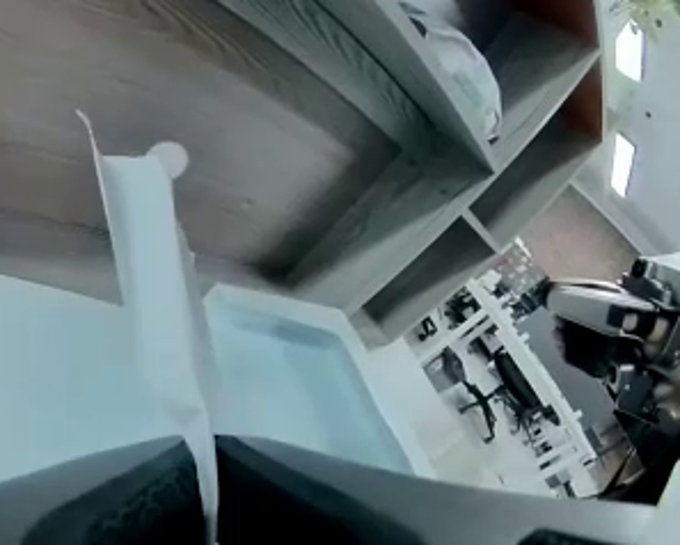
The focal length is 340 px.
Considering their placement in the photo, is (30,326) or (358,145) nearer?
(30,326)

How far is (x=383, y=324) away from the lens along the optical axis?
77.8 cm

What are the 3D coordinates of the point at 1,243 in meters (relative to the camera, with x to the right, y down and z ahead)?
(-0.308, -0.028, 0.218)

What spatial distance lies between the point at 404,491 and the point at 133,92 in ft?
1.131

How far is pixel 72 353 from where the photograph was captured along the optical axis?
21.4 cm

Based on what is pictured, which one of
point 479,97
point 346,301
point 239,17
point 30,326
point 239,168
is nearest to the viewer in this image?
point 30,326

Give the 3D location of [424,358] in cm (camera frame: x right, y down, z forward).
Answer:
(69.0, 67.4, 287.1)

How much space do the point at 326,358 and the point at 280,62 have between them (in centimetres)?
36.6

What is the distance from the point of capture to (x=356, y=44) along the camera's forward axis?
334 mm

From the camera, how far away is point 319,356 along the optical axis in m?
0.478

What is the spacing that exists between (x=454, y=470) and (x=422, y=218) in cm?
44.4

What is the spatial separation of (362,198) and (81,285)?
16.38 inches

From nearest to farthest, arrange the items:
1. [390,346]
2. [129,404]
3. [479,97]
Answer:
[129,404], [479,97], [390,346]

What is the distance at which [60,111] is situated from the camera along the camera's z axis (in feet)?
0.730

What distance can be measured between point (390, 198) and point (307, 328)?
0.746ft

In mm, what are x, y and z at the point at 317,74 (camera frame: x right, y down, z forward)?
(-13, -212, 350)

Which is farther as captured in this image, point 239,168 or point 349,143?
point 349,143

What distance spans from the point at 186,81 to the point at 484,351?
4130 millimetres

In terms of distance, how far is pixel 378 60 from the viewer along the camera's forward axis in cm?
36.3

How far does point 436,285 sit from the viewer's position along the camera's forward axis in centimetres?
73.2

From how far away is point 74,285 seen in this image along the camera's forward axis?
0.263m

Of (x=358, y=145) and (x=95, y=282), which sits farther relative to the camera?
(x=358, y=145)

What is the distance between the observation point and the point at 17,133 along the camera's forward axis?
0.208 meters
